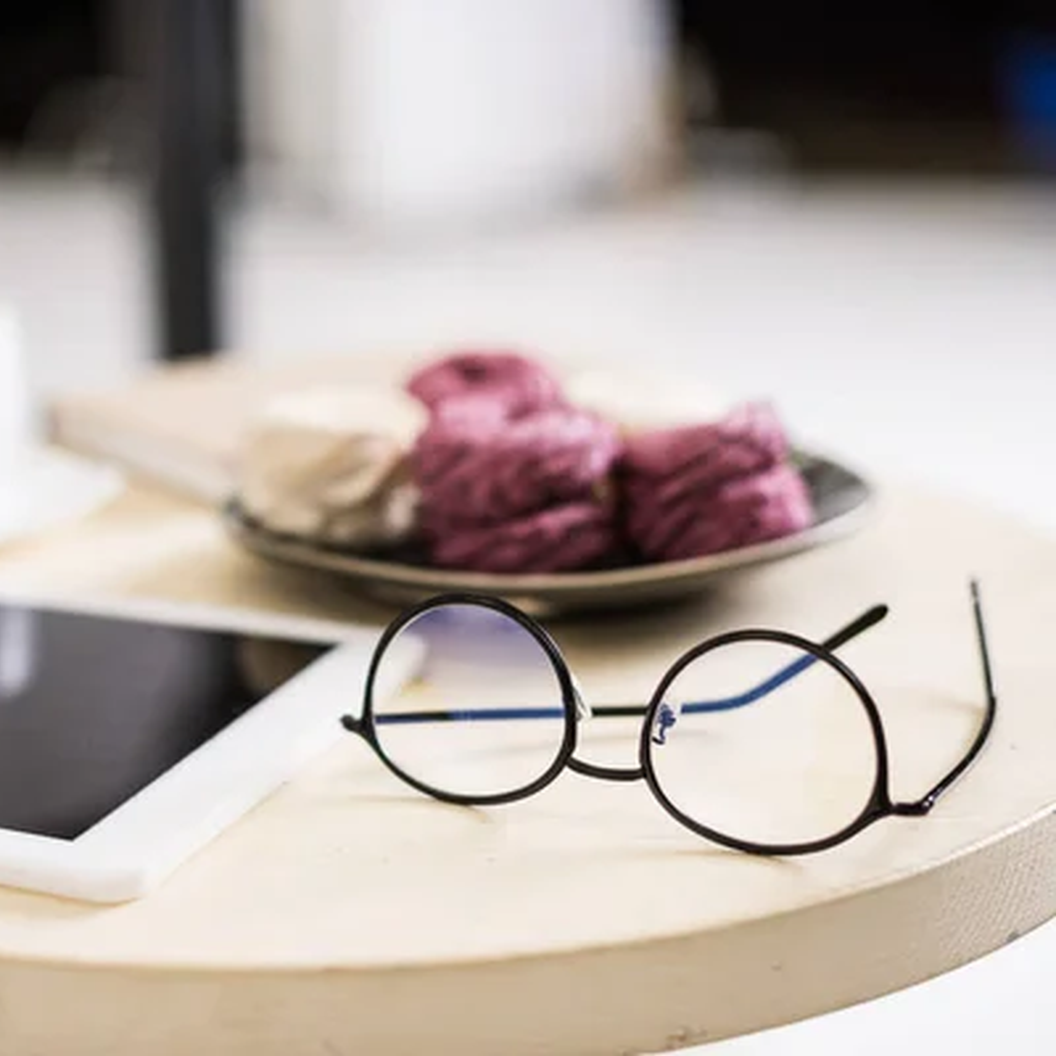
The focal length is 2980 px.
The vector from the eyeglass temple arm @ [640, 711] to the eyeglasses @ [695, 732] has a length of 1.5cm.
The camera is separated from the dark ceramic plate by 79.0cm.
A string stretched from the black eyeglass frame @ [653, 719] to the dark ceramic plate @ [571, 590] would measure 9.7cm.
